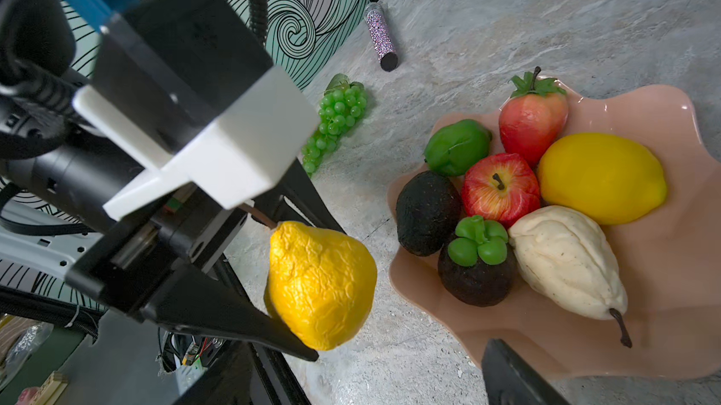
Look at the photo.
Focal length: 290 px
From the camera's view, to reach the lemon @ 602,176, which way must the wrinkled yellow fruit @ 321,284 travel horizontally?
right
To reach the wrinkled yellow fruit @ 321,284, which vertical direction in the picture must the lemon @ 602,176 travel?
down
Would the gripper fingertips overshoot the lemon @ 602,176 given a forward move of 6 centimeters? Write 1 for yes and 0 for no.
0
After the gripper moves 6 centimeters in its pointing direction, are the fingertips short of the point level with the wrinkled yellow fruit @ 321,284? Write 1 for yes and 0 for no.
0
